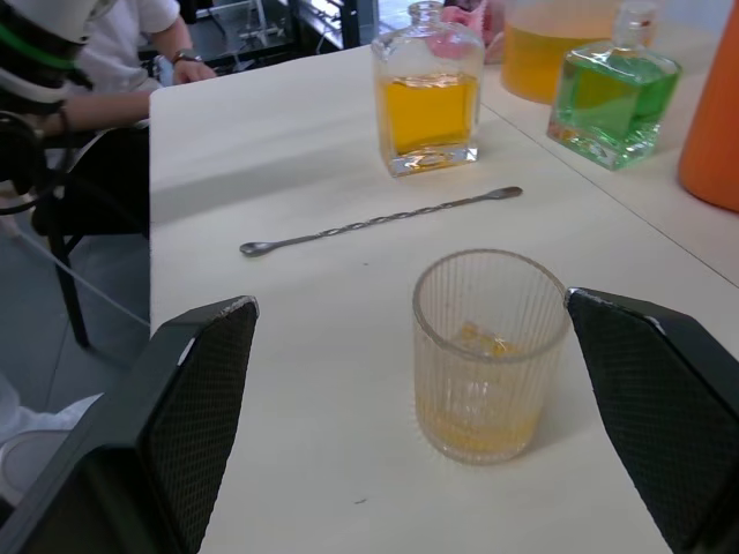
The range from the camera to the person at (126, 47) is 37 in.
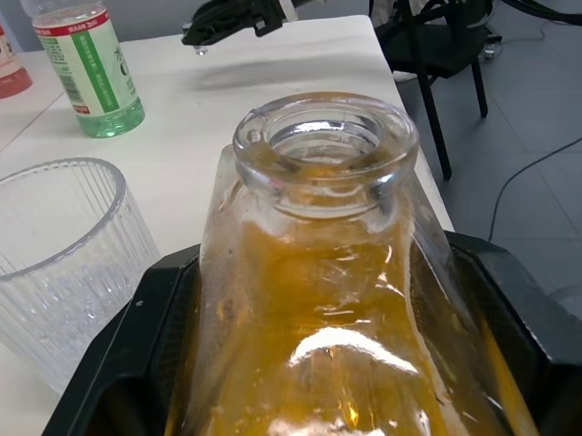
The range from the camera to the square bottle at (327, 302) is 3 in.
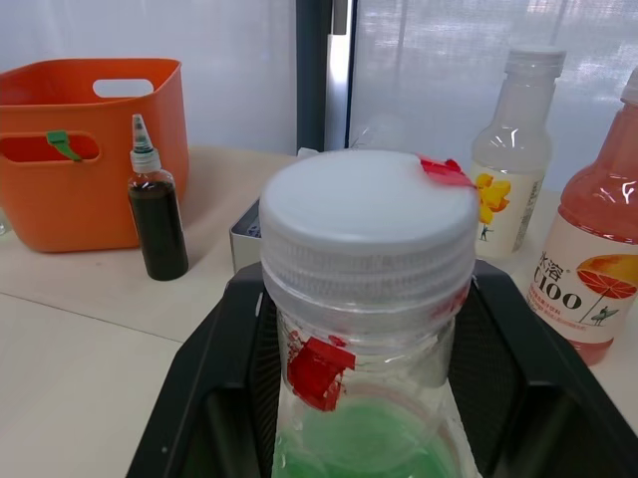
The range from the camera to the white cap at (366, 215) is 2 in.
